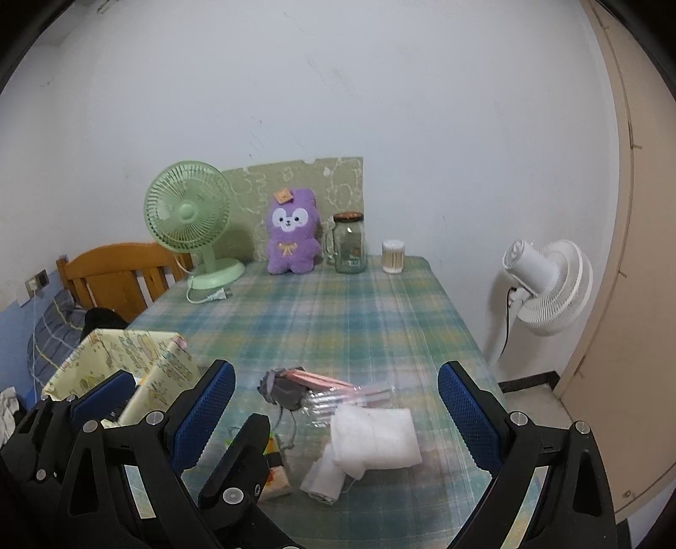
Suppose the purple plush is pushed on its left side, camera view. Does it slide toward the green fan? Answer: no
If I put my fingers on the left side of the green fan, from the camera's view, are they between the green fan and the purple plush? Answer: no
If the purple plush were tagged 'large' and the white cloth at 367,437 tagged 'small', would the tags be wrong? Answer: no
